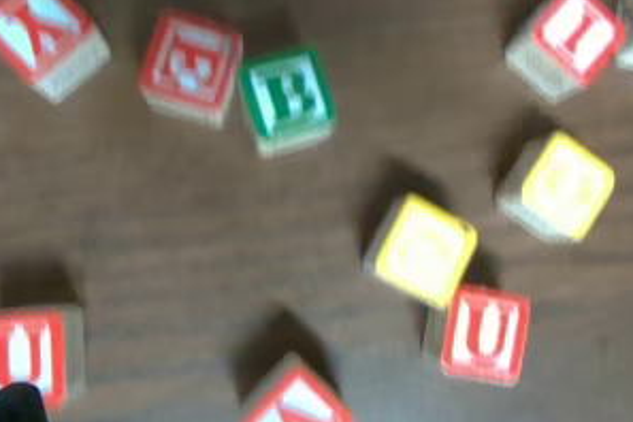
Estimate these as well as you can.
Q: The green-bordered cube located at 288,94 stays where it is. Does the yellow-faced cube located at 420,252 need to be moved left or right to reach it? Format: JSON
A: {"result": "left"}
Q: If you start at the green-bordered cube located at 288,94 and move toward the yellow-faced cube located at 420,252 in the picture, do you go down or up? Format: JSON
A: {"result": "down"}
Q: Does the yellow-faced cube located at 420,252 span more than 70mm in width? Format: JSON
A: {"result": false}
